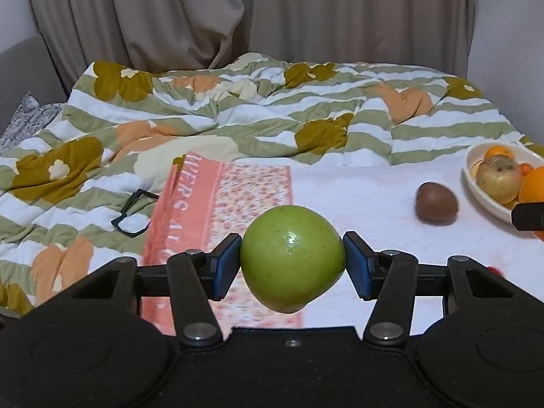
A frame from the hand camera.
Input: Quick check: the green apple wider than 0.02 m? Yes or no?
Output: Yes
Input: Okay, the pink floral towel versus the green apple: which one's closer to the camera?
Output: Looks like the green apple.
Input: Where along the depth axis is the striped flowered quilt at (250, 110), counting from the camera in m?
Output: The camera is 0.991 m from the striped flowered quilt.
